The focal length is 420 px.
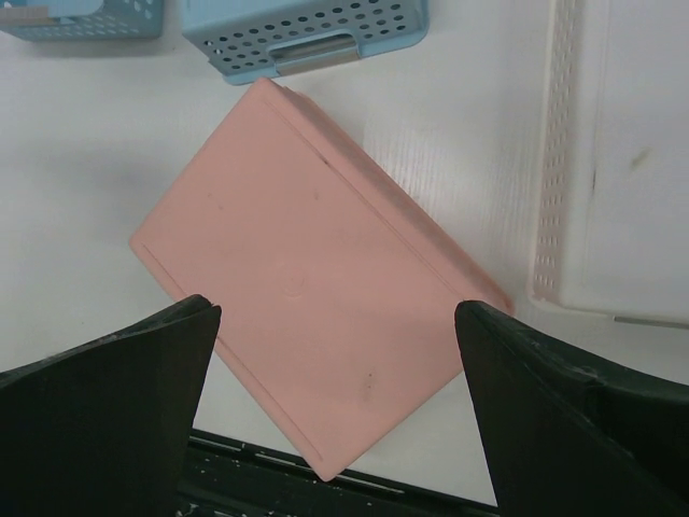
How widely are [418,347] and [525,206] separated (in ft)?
0.514

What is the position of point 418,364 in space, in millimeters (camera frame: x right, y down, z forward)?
(54, 78, 301)

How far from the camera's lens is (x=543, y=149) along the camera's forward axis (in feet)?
1.146

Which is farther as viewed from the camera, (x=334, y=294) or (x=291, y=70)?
(x=291, y=70)

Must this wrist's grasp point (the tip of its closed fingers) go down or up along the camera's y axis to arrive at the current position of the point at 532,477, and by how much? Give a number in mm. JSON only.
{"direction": "down", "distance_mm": 31}

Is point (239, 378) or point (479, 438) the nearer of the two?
point (239, 378)

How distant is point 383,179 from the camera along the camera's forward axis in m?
0.361

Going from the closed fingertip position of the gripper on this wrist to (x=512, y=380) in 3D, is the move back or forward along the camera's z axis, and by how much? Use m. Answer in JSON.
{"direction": "back", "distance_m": 0.046}

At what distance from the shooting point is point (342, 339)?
31.6 cm

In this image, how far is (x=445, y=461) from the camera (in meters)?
0.383

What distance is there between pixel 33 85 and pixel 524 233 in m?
0.564

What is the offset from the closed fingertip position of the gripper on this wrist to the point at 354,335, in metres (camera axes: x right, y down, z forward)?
(0.012, 0.041, 0.164)

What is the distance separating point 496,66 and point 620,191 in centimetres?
15.9

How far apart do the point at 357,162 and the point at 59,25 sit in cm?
31.8

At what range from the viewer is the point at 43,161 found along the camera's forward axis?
493mm

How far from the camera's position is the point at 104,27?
1.346ft

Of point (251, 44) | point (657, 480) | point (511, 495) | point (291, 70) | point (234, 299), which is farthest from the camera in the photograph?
point (291, 70)

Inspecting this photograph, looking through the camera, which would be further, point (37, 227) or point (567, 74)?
point (37, 227)

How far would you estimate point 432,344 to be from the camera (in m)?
0.298

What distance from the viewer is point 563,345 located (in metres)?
0.100

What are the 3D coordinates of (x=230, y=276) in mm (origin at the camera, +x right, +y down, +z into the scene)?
(-89, 17, 340)

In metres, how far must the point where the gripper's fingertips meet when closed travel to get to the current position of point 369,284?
0.161

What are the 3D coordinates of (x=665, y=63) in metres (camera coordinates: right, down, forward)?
(0.195, -0.116, 0.252)

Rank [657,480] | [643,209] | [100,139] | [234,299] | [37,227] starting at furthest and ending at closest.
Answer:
[37,227] → [100,139] → [234,299] → [643,209] → [657,480]

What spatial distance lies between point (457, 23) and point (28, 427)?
0.405 m

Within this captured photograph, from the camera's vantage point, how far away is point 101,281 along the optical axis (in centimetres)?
47.8

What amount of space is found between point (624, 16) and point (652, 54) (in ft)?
0.095
